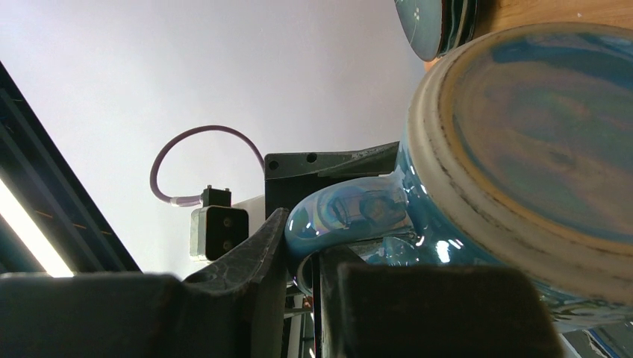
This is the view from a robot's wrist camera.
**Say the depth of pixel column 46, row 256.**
about 67.9 inches

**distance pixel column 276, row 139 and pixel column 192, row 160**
about 9.2 inches

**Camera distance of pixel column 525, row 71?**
about 5.1 inches

